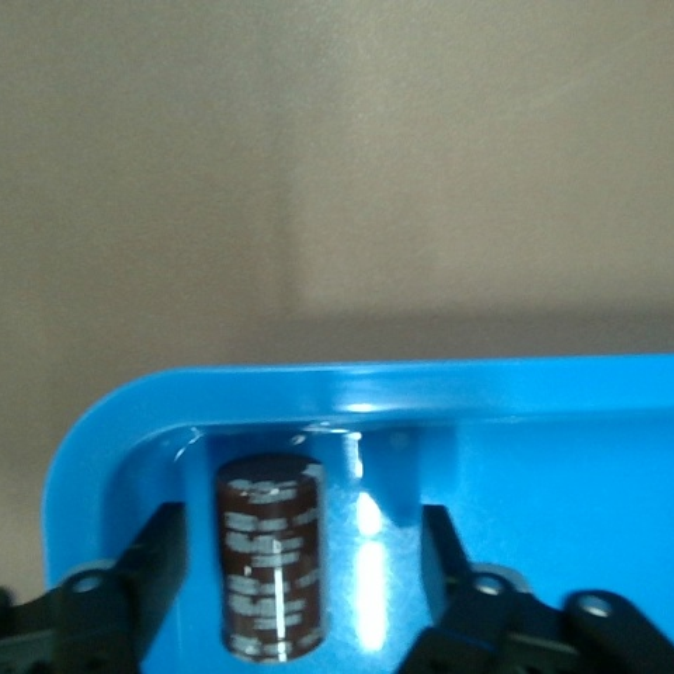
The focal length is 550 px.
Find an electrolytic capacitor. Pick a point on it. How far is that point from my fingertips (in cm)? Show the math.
Where the fingertips would meet: at (301, 548), depth ~ 16.4 cm
Electrolytic capacitor: at (271, 558), depth ~ 12.9 cm
Forward = object depth - fingertip depth = 12.9 - 16.4 = -3.5 cm
Right of the fingertips ~ -0.5 cm
Down from the fingertips ~ -1.1 cm
Straight-line distance = sqrt(forward**2 + right**2 + down**2) = sqrt((-3.5)**2 + (-0.5)**2 + (-1.1)**2) = 3.7 cm
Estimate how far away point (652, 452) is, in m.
0.17
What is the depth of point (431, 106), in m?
0.15
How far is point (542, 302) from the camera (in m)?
0.16
